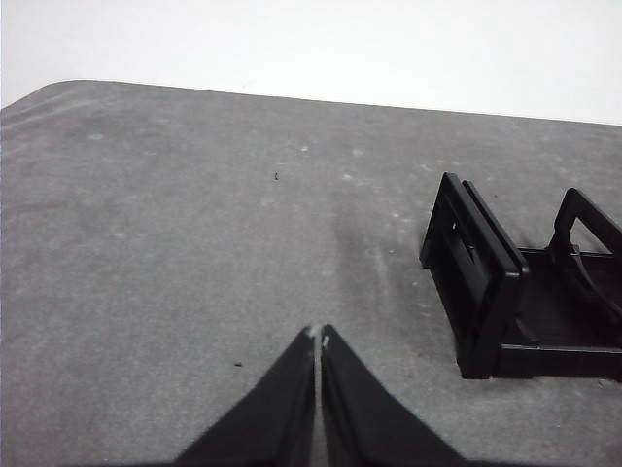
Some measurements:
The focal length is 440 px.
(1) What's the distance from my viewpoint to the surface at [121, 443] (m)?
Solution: Roughly 0.215 m.
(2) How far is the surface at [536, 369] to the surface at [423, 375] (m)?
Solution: Roughly 0.069 m.
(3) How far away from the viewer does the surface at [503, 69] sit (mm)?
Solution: Roughly 680 mm.
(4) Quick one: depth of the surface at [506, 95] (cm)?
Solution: Roughly 70.3 cm.
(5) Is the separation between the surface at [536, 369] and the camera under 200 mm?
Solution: Nope.
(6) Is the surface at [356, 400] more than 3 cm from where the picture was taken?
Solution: Yep.
